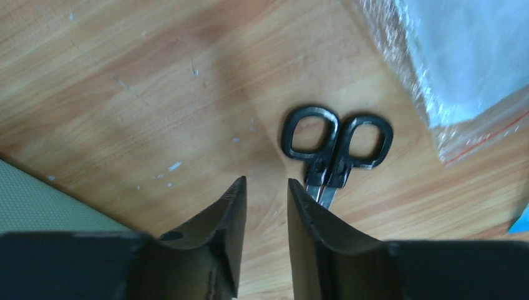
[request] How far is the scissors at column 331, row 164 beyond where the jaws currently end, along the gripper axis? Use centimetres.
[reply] Estimated 1.2cm.
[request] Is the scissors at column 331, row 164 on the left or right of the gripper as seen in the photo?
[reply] For the scissors at column 331, row 164, it's right.
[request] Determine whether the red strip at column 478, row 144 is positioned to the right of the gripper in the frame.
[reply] yes
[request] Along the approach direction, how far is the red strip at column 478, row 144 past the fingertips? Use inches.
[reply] Around 0.8in to go.
